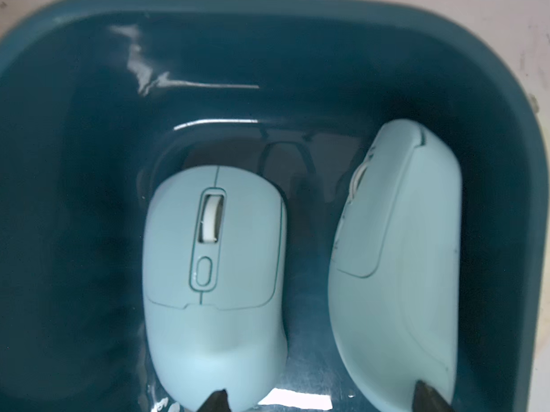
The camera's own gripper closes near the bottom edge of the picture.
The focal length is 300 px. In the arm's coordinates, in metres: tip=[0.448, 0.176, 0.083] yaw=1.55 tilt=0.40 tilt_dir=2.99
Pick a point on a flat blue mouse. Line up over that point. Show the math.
Flat blue mouse: pixel (215, 288)
Spot straight below the gripper: (314, 336)
Error right in the image ≈ -0.038 m
Error up in the image ≈ 0.032 m
Image right, in the arm's axes = (cos(yaw), sin(yaw)) = (cos(1.55), sin(1.55)) = (0.021, 1.000)
Image up, in the arm's axes = (-sin(yaw), cos(yaw)) = (-1.000, 0.021)
Move = error right * image right + error up * image up = -0.038 * (0.021, 1.000) + 0.032 * (-1.000, 0.021) = (-0.033, -0.037) m
New position = tip + move = (0.448, 0.176) + (-0.033, -0.037) = (0.415, 0.139) m
Length of the move = sqrt((-0.033)^2 + (-0.037)^2) = 0.050 m
Already lined up (within 0.02 m)? 0.050 >= 0.02, so no
